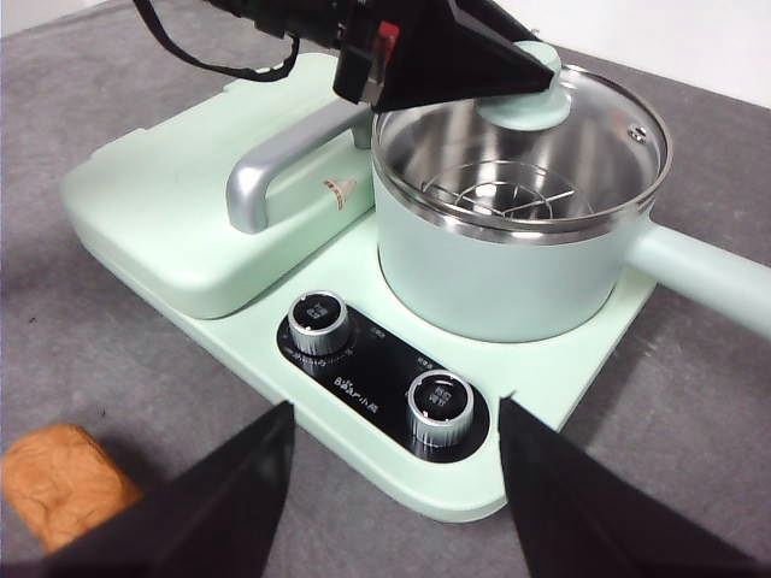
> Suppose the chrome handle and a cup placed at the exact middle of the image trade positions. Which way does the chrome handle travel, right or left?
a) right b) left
a
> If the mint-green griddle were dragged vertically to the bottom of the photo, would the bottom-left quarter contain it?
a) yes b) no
a
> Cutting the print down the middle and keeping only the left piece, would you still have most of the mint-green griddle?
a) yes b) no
a
